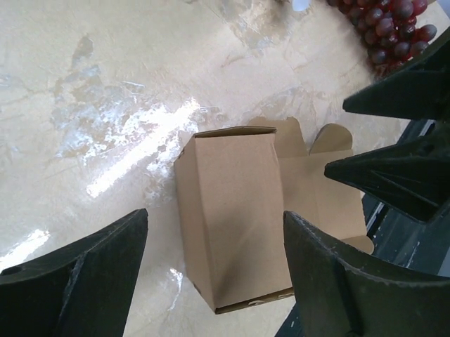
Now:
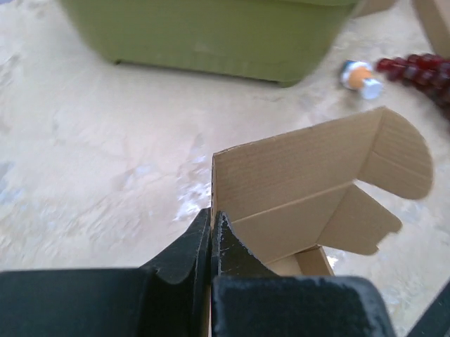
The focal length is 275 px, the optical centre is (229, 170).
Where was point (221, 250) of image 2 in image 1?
on the gripper
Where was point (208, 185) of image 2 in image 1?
[104, 108]
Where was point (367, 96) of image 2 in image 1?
[296, 7]
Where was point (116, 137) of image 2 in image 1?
out of view
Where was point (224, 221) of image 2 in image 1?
on the gripper
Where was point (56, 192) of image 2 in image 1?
out of view
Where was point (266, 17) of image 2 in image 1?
out of view
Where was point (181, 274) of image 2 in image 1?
on the gripper
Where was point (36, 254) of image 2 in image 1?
out of view
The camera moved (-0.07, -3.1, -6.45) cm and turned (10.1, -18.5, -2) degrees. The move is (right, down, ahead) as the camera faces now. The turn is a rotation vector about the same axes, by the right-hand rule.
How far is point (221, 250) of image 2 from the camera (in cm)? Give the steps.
Match in image 1: it moves with the camera, so can't triangulate
Depth ≈ 8.9 cm
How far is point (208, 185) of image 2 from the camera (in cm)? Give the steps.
Match in image 1: (104, 108)
Lens distortion: small
Corrected for the turn = (104, 108) rotated by (-10.1, 18.5, 2) degrees = (203, 158)
Disparity in y = 158 - 185 = -27 px
Pixels from centre = 158 - 170 = -12 px
Depth = (focal length · move down - pixels from centre · move ahead) / disparity = (275 · (-3.1) - (-12) · (-6.45)) / (-27) = (-852.5 - 77.4) / (-27) = -929.9 / (-27) = 34.4 cm
